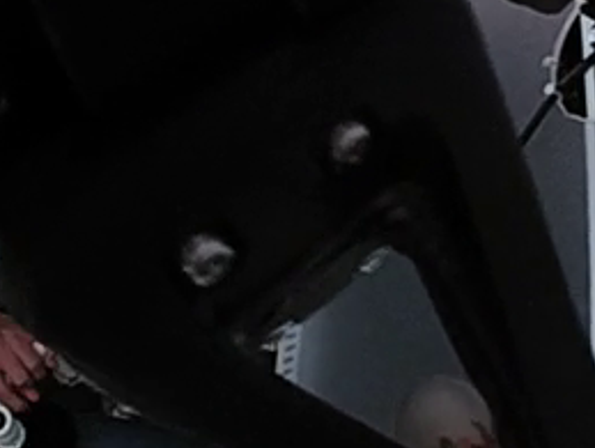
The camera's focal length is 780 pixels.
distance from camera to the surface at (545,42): 49.6 centimetres
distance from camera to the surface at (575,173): 43.5 centimetres
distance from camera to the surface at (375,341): 57.4 centimetres
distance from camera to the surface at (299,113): 8.8 centimetres
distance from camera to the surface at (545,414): 8.5 centimetres
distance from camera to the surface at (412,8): 9.2 centimetres
